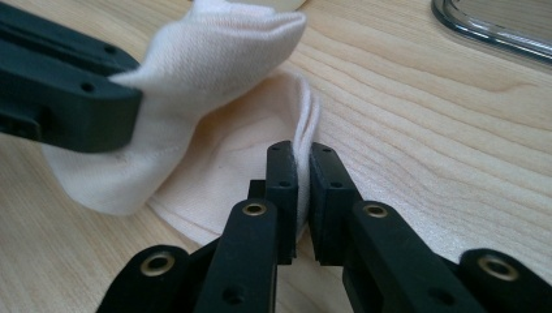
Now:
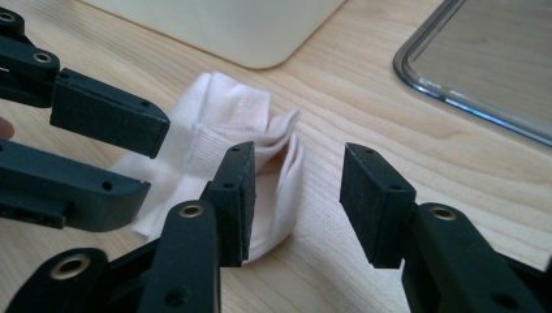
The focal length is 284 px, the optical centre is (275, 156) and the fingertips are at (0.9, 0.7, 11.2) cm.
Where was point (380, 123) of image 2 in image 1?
[417, 76]
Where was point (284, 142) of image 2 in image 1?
[296, 102]
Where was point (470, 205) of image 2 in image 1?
[542, 174]
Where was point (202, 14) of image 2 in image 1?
out of view
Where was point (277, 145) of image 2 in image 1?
[289, 104]
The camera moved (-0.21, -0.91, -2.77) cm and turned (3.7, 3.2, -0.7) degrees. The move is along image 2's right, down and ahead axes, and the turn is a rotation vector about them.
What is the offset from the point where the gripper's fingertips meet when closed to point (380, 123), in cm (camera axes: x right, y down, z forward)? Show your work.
Match in image 1: (417, 76)
Lens distortion: small
Corrected for the turn = (417, 76) rotated by (-3.7, -3.2, 0.7) degrees = (397, 99)
Disparity in y = 99 - 123 = -24 px
Pixels from centre = 99 - 156 = -57 px
Depth = (focal length * move down - pixels from centre * move ahead) / disparity = (284 * (-0.91) - (-57) * (-2.77)) / (-24) = (-258.44 - 157.89) / (-24) = -416.33 / (-24) = 17.3 cm
Right of the camera = (x - centre x) * depth / focal length = (380 - 275) * 17.3 / 284 = 6.4 cm
Down from the camera = (y - centre y) * depth / focal length = (123 - 156) * 17.3 / 284 = -2.0 cm
Offset = (right, down, depth) - fingertips = (6.4, -2.0, 17.3) - (0.9, 0.7, 11.2) = (5.5, -2.7, 6.1) cm
If I closed now, would that point be between the fingertips? no
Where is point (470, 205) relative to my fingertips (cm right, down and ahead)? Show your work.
Match in image 1: (542, 174)
Lens distortion: small
Corrected for the turn = (542, 174) rotated by (-3.7, -3.2, 0.7) degrees = (515, 194)
Disparity in x = 515 - 470 = 45 px
Pixels from centre = 515 - 275 = 240 px
Depth = (focal length * move right - pixels from centre * move ahead) / disparity = (284 * (-0.21) - 240 * (-2.77)) / 45 = (-59.64 - (-664.8)) / 45 = 605.16 / 45 = 13.4 cm
Right of the camera = (x - centre x) * depth / focal length = (470 - 275) * 13.4 / 284 = 9.2 cm
Down from the camera = (y - centre y) * depth / focal length = (205 - 156) * 13.4 / 284 = 2.3 cm
Offset = (right, down, depth) - fingertips = (9.2, 2.3, 13.4) - (0.9, 0.7, 11.2) = (8.3, 1.6, 2.2) cm
If I closed now, would that point be between the fingertips? no
